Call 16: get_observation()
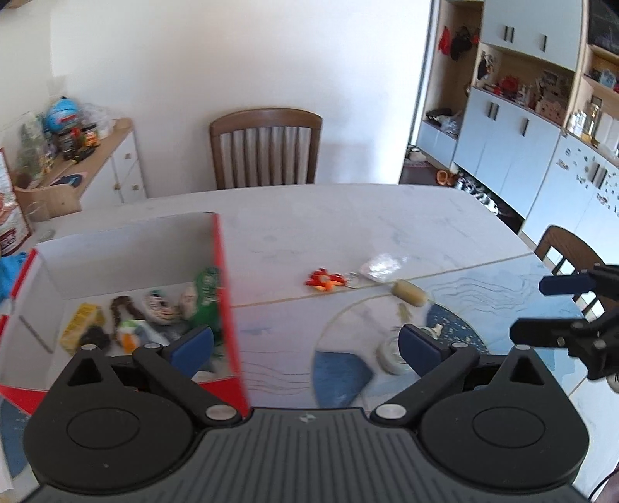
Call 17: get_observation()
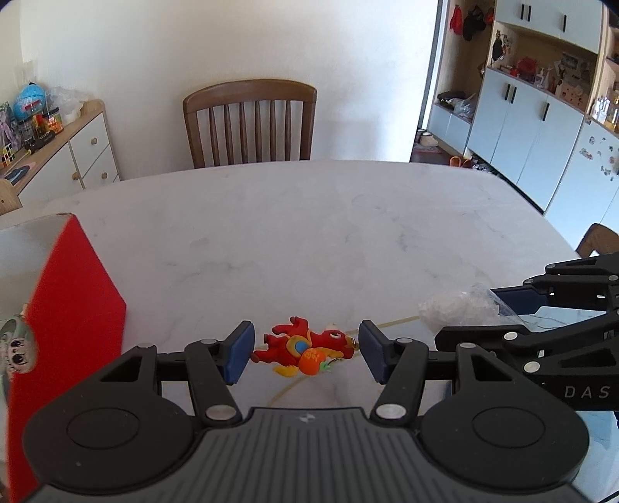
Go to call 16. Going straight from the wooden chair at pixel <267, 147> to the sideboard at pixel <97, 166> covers 69.1cm.
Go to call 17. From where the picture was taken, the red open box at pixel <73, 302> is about 14.0cm away.
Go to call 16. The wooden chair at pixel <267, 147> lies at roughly 113.7cm from the camera.
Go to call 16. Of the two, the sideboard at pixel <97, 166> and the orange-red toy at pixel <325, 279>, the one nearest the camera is the orange-red toy.
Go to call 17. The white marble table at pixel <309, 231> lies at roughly 31.7cm from the camera.
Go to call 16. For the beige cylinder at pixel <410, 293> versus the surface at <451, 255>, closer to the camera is the beige cylinder at pixel <410, 293>.
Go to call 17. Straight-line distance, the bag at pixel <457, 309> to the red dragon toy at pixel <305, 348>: 9.0cm.
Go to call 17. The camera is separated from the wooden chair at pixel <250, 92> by 83.7cm.
